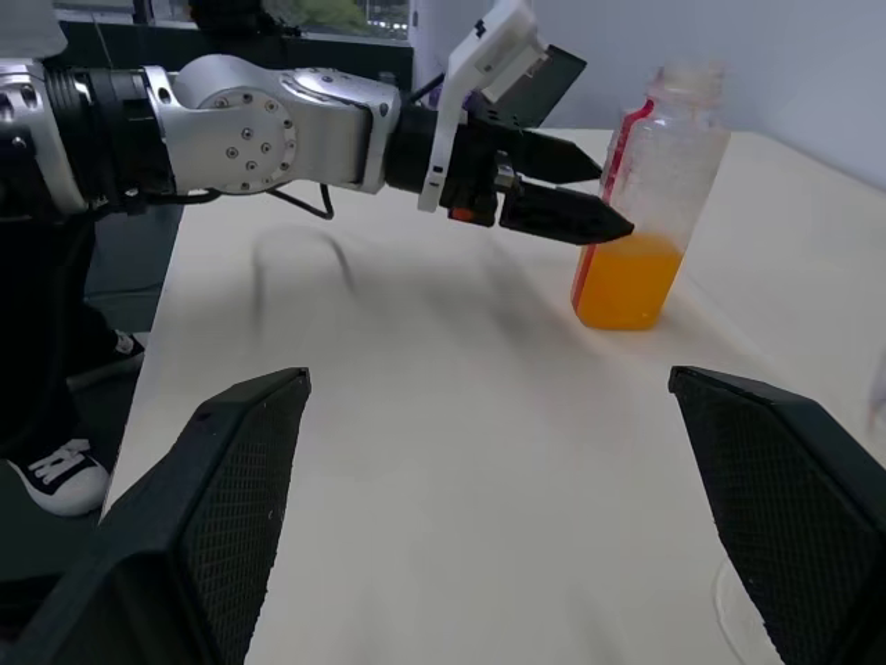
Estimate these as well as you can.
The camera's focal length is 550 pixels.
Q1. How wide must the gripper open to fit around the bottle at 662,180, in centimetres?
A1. 6.0 centimetres

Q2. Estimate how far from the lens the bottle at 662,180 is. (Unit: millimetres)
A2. Roughly 292 millimetres from the viewpoint.

